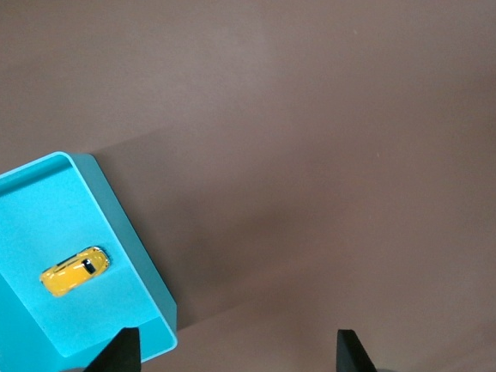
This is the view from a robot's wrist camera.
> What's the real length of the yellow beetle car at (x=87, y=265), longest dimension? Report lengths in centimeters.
10.3 centimeters
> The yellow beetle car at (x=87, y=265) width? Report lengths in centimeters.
4.4 centimeters
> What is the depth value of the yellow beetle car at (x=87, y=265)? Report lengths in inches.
20.2 inches
